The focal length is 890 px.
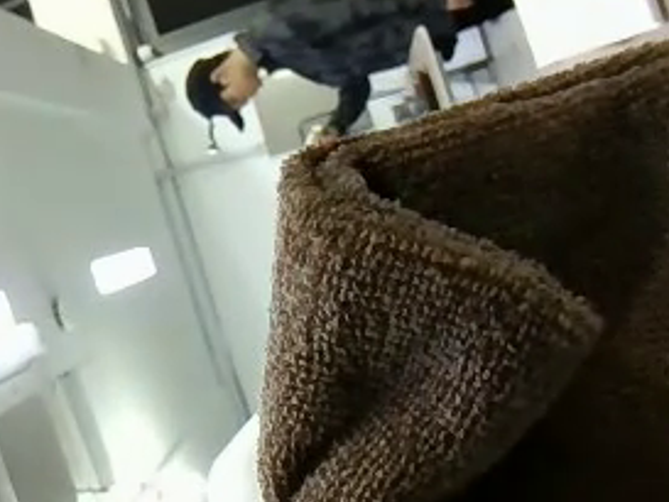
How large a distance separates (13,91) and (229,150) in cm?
172.6

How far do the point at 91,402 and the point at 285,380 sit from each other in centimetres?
386.2

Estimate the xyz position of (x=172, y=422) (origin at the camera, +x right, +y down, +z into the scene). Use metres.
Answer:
(-0.866, 0.934, 4.746)

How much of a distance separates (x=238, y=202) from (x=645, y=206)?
17.742ft

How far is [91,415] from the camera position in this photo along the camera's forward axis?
3743 mm

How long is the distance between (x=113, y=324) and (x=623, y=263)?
4.367 m

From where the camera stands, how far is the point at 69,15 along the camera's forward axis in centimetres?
516.3

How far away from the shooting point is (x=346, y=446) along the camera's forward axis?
0.386 ft

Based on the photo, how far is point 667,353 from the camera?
0.422 feet

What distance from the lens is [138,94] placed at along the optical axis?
578.3 centimetres

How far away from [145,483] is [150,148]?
2.479m

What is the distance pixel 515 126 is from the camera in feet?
0.420

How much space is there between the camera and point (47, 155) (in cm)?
415.4

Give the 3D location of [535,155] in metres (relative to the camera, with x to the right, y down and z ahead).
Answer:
(0.029, -0.014, 0.128)

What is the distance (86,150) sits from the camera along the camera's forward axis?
4.741 metres

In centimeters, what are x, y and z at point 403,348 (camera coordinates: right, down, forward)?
(0.9, 1.2, 11.4)

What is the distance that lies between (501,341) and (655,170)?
4.0cm

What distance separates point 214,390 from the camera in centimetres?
569.9
